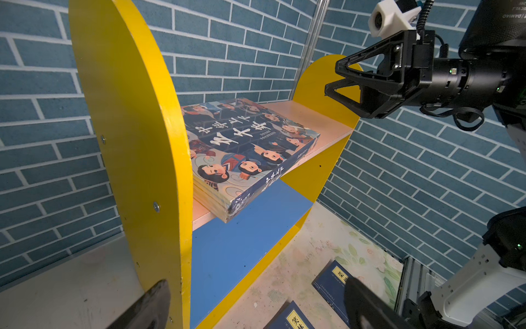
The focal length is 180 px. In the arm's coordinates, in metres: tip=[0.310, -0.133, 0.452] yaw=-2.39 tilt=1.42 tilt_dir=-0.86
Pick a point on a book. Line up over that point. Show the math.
Book: pixel (247, 144)
Spot straight below the gripper: below the picture
Error right in the picture: about -0.007 m
Error up in the picture: about 0.158 m
Picture right, in the arm's axes = (cos(yaw), sin(yaw)) = (cos(-2.39), sin(-2.39)) = (-0.731, -0.683)
Picture up, in the arm's axes = (-sin(yaw), cos(yaw)) = (0.683, -0.731)
Move = error right * picture right + error up * picture up = -0.007 * (-0.731, -0.683) + 0.158 * (0.683, -0.731) = (0.113, -0.111) m
New position = tip + move = (0.310, -0.133) + (0.113, -0.111) = (0.423, -0.244) m
Distance to move = sqrt(0.113^2 + (-0.111)^2) = 0.158 m
Lined up before moving (within 0.02 m)? 0.158 >= 0.02, so no
